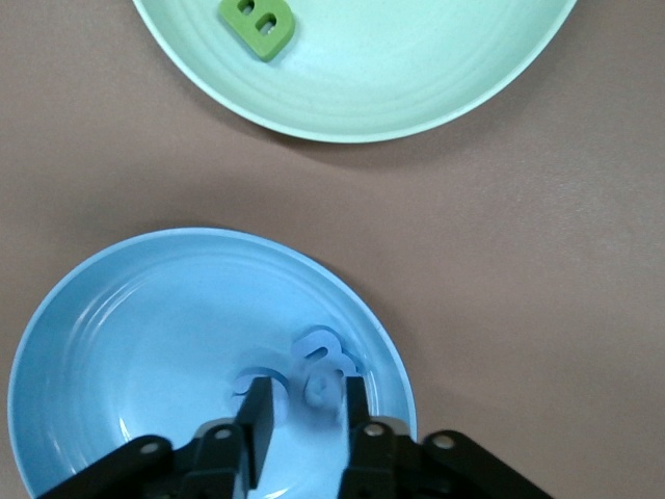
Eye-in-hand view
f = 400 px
estimated 3D distance, the point at (28, 33) to the point at (22, 148) ... 2.2 inches.
the point at (141, 46) camera depth ... 7.8 inches.
camera range to the point at (353, 220) ... 8.1 inches.
camera-to-point at (350, 66) distance ... 7.6 inches.
the point at (283, 427) distance from viewpoint ... 8.3 inches.
